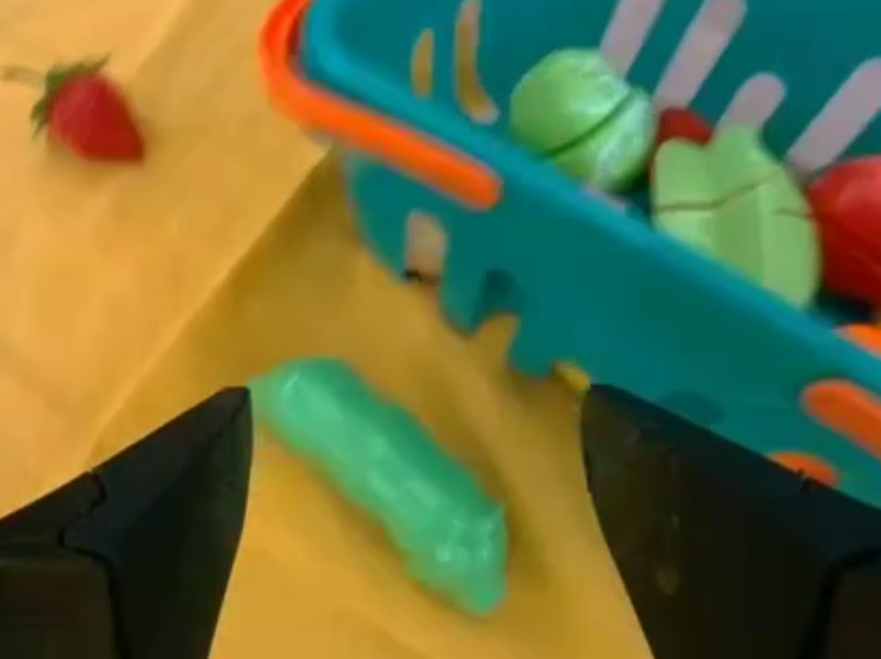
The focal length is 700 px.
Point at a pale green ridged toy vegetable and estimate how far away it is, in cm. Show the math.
Pixel: (324, 412)
Edges: (285, 365), (505, 590)
Size in pixels = √((505 - 285)² + (590 - 365)²) = 315 px
Physical size ≈ 8.6 cm
Distance from the camera = focal length · physical size / size in pixels = 700 · 8.6 / 315 = 19.1 cm
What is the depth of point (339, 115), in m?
0.157
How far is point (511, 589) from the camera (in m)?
0.191
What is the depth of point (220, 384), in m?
0.218
